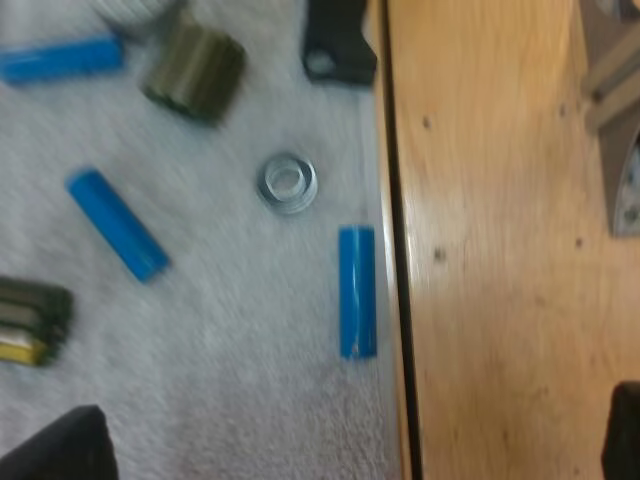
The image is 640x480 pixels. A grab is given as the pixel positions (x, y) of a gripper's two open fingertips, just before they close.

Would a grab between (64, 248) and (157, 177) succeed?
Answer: Yes

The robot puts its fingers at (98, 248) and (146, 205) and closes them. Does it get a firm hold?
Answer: Yes

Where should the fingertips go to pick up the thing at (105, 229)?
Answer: [[87, 249], [152, 198]]

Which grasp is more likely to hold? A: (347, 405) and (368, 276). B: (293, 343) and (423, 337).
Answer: B

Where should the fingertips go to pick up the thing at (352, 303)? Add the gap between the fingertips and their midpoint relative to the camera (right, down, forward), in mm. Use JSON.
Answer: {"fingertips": [[317, 291], [396, 291]], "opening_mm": 38, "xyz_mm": [12, 19, 292]}

